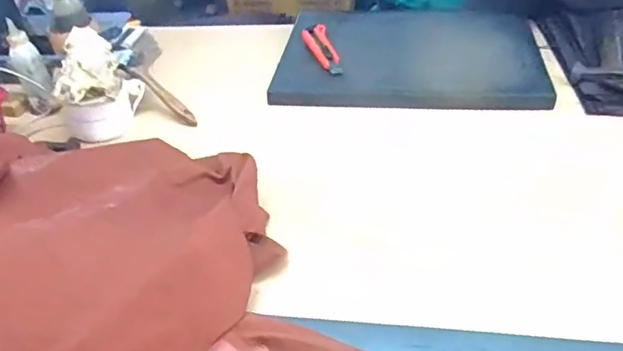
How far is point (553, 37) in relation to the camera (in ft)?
2.804

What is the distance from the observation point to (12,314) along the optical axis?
0.442 meters

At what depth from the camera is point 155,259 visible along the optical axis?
0.482 meters

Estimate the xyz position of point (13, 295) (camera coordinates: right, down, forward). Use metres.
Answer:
(-0.256, 0.103, 0.457)

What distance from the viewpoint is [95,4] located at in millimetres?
1310

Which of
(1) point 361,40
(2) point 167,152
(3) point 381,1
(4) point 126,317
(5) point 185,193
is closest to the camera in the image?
(4) point 126,317

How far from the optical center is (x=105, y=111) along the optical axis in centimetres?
74.7

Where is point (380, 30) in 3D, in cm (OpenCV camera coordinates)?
(11.3, -23.9, 87.6)

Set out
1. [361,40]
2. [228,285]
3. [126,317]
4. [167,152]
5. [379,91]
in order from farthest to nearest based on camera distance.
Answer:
1. [361,40]
2. [379,91]
3. [167,152]
4. [228,285]
5. [126,317]

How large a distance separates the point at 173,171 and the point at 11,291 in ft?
0.703

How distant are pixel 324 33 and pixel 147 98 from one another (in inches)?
11.60

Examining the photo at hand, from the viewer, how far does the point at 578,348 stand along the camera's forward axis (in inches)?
16.83

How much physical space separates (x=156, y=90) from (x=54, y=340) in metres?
0.412

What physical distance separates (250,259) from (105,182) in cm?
20.8

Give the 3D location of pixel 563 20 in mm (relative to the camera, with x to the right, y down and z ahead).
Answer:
(418, -257, 882)

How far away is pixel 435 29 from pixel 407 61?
11.0cm

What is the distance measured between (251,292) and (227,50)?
0.487 meters

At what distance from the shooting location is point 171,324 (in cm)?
44.2

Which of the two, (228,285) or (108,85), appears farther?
(108,85)

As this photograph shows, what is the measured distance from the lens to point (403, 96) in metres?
0.762

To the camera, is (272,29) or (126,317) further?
(272,29)

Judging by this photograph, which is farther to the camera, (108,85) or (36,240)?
(108,85)

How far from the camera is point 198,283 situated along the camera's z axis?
468 millimetres
